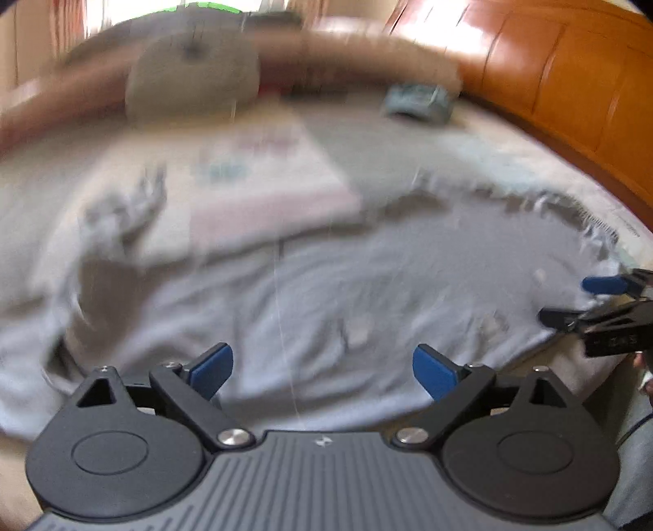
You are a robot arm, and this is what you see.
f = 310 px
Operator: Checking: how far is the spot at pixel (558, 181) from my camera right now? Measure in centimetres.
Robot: The spot at pixel (558, 181) sits about 45.9 cm away.
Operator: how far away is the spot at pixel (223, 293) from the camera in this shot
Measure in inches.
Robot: Somewhere near 8.0 in.
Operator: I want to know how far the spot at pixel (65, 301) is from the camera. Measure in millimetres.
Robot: I'd estimate 181 mm.
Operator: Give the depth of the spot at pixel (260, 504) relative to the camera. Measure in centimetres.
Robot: Maybe 4.0 cm.
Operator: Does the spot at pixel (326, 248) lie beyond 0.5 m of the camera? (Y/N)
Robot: N.
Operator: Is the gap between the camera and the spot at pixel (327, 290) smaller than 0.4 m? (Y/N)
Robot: Y.
